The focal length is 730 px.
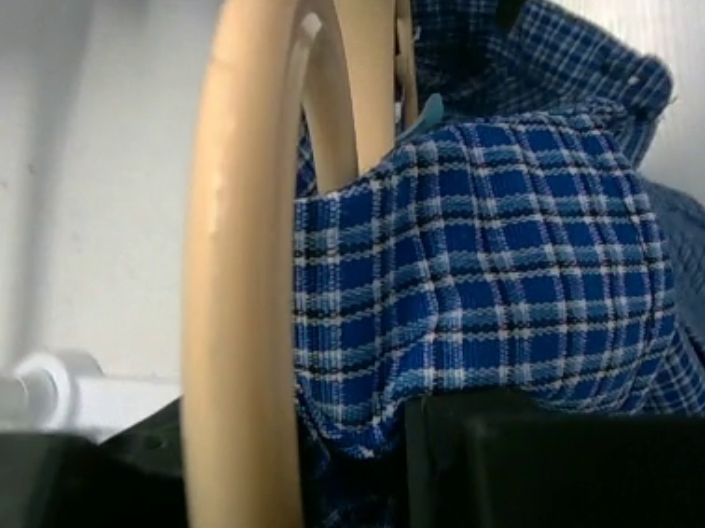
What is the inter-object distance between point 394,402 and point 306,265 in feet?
0.067

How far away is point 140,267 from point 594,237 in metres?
0.398

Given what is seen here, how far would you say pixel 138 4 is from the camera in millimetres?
495

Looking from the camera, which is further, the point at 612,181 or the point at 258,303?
the point at 612,181

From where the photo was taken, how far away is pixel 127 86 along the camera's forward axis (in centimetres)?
48.9

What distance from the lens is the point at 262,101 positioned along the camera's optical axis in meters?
0.065

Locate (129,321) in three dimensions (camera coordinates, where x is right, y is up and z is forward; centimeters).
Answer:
(-14.0, -3.5, 46.3)

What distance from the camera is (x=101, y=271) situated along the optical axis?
1.568ft

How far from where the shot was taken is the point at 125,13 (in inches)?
19.65

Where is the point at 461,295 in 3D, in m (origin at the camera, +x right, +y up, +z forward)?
(0.014, -0.004, 0.095)

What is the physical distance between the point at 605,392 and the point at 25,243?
48.6cm

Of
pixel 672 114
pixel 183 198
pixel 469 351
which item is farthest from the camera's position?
pixel 183 198

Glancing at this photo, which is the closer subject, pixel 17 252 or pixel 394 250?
pixel 394 250

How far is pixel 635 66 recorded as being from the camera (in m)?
0.207

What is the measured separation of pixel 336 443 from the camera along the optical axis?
3.62 inches

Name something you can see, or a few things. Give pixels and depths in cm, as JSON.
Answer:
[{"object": "curved hook", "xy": [243, 252], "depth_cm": 6.0}]

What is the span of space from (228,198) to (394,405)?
0.039m

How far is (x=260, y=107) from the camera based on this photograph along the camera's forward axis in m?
0.065
